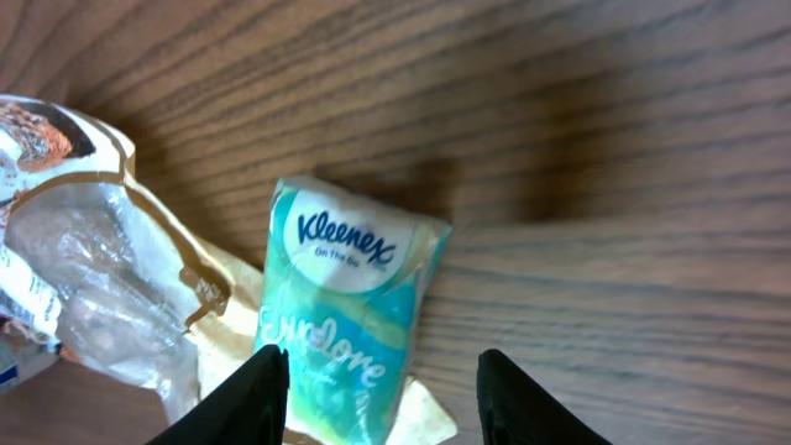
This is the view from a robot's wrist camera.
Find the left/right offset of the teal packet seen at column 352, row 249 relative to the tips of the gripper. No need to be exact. Maybe 1 cm to the left.
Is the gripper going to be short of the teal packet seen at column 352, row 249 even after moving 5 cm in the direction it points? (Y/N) N
